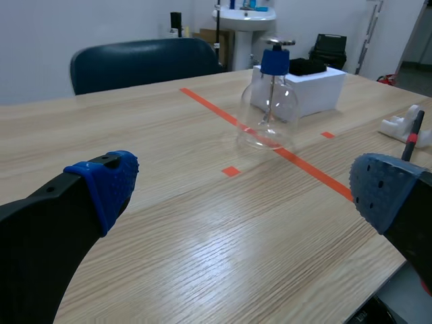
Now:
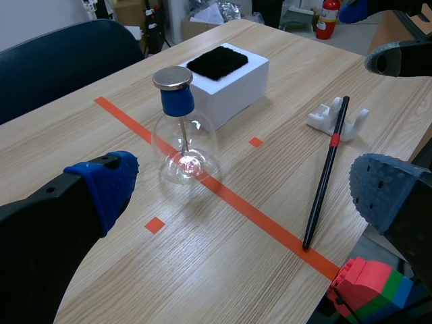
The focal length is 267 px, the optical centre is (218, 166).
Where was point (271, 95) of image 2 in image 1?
[340, 108]
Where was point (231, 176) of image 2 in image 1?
[305, 152]
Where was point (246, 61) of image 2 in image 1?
[325, 70]
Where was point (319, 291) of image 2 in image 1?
hidden
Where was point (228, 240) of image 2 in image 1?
[303, 194]
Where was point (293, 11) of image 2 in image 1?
hidden
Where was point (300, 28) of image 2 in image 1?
hidden
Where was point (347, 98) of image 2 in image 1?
[422, 112]
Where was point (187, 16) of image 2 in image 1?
hidden
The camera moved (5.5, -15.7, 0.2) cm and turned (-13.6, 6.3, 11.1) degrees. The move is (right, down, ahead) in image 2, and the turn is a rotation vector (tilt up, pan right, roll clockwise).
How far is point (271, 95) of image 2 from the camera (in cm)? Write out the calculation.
Same point in image 1: (340, 108)
Lens distortion: small
Without the rotation = (340, 108) rotated by (13.6, -6.3, -11.1) degrees = (295, 19)
Parallax in y = 19 - 95 = -76 px
Pixels from centre = 19 - 166 = -147 px
Depth = (focal length * move down - pixels from centre * move ahead) / parallax = (267 * (-15.7) - (-147) * 0.2) / (-76) = (-4191.9 - (-29.4)) / (-76) = -4162.5 / (-76) = 54.8 cm
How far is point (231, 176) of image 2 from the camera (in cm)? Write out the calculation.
Same point in image 1: (305, 152)
Lens distortion: small
Without the rotation = (305, 152) rotated by (13.6, -6.3, -11.1) degrees = (266, 74)
Parallax in y = 74 - 176 = -102 px
Pixels from centre = 74 - 166 = -92 px
Depth = (focal length * move down - pixels from centre * move ahead) / parallax = (267 * (-15.7) - (-92) * 0.2) / (-102) = (-4191.9 - (-18.4)) / (-102) = -4173.5 / (-102) = 40.9 cm
